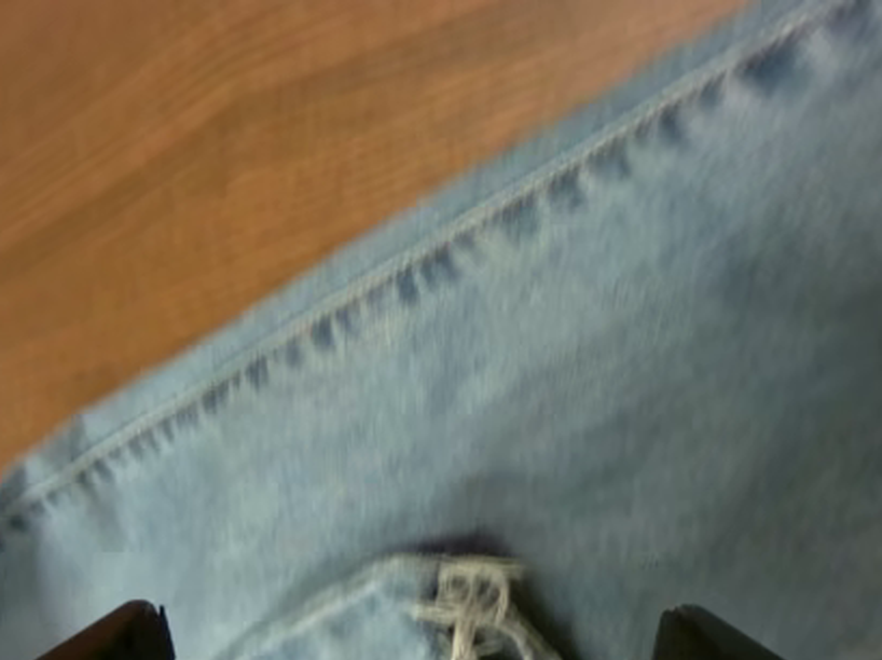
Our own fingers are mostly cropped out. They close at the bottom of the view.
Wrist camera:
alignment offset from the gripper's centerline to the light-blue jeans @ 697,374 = 6 centimeters right, 1 centimeter up.
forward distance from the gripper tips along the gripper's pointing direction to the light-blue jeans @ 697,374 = 7 centimeters.
